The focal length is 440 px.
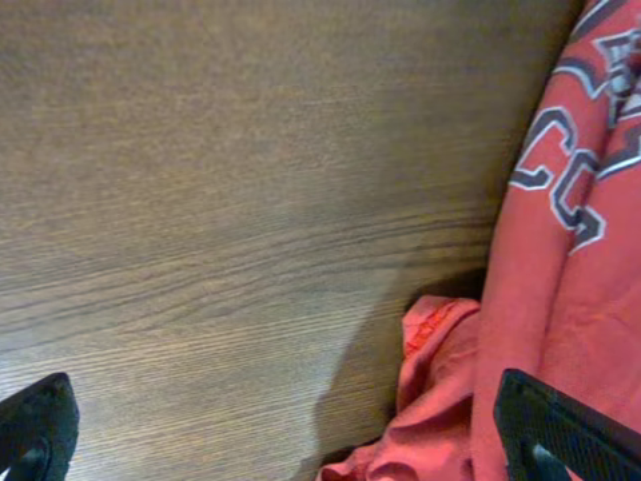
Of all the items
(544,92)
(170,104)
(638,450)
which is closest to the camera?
(638,450)

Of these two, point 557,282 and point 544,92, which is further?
point 544,92

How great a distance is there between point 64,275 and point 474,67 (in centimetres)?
25.3

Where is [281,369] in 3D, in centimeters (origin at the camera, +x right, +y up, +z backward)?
(-2.3, -7.4, -24.8)

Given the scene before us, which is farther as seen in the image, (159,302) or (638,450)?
(159,302)

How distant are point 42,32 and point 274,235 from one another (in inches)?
5.83

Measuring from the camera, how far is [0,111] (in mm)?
191

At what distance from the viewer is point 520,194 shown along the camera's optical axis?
250mm

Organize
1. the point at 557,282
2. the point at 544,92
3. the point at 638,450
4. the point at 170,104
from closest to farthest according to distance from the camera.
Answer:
1. the point at 638,450
2. the point at 170,104
3. the point at 557,282
4. the point at 544,92

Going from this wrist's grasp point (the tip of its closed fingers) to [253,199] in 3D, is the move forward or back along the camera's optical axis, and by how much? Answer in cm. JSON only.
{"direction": "forward", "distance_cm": 13.6}

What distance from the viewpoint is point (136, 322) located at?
0.727 feet

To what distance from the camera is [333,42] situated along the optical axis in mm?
233

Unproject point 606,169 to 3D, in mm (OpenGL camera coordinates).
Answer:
(153, 38, -243)

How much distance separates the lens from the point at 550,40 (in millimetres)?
271

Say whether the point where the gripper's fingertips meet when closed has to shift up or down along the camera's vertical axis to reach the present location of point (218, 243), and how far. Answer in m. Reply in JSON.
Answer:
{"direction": "up", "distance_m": 0.032}

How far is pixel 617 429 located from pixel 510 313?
17.3 cm

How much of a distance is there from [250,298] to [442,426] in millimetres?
126

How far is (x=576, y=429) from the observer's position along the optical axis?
0.239 ft

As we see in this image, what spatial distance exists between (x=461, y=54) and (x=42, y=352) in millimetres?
280

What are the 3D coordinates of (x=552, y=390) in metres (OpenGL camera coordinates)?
(0.043, -0.028, -0.083)

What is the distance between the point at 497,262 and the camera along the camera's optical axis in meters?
0.25

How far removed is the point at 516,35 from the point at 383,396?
0.23 metres

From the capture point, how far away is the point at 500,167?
10.71 inches

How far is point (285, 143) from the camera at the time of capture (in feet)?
0.76

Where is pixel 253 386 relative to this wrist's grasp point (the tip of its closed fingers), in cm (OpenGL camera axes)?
(-3.1, -4.9, -15.0)

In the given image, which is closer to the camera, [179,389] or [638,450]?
[638,450]

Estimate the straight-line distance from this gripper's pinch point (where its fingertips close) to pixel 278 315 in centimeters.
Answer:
15.0
